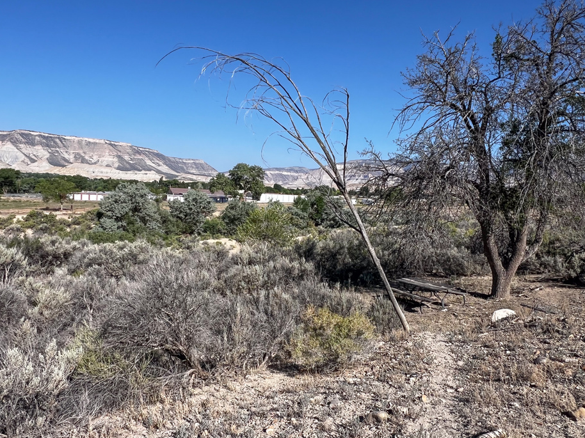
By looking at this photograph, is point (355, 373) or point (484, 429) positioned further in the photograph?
point (355, 373)

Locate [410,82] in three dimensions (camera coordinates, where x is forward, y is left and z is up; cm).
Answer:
(640, -204, 235)

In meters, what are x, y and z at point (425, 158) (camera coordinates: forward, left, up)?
(5.56, -1.99, 0.90)

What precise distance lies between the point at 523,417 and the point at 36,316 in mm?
6312

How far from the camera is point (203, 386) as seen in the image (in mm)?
3987

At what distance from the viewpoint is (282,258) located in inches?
374

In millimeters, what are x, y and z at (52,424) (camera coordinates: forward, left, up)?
(3092, 2024, -1736)

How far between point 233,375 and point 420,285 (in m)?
4.25

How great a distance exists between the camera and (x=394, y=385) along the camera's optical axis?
3.73 m

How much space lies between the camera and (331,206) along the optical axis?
5.04 meters

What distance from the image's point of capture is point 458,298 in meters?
7.06

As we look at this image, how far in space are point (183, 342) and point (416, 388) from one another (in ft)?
8.14

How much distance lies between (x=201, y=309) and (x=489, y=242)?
5.02 metres

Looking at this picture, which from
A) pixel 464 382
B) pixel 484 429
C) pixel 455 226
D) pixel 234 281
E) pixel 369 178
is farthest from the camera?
pixel 455 226

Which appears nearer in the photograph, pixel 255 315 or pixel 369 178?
pixel 255 315

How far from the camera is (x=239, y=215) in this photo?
92.3 feet

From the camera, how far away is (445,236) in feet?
23.2

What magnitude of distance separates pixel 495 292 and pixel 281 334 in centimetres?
430

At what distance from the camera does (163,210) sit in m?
30.4

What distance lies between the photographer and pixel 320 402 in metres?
3.49

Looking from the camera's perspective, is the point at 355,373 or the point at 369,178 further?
the point at 369,178

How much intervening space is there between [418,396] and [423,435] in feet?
2.17

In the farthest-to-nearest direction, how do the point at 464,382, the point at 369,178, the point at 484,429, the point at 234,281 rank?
the point at 234,281
the point at 369,178
the point at 464,382
the point at 484,429
